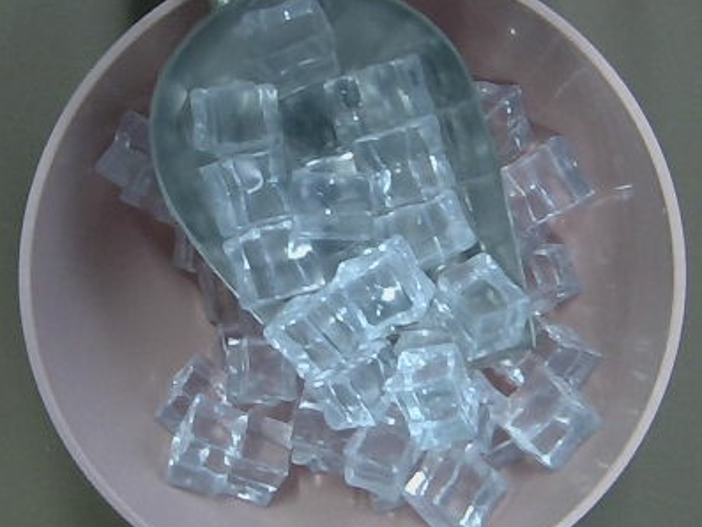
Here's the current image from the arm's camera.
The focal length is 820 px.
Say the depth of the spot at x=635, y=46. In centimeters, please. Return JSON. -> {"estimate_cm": 34.2}
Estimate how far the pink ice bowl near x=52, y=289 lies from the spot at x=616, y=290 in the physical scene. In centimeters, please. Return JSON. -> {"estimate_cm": 18.9}
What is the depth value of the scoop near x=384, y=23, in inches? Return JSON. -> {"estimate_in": 9.6}
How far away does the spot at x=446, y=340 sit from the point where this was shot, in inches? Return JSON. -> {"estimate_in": 10.2}
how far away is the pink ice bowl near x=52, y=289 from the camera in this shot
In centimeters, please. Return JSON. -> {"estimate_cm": 25.6}
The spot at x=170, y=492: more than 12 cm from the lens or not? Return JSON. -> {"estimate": true}
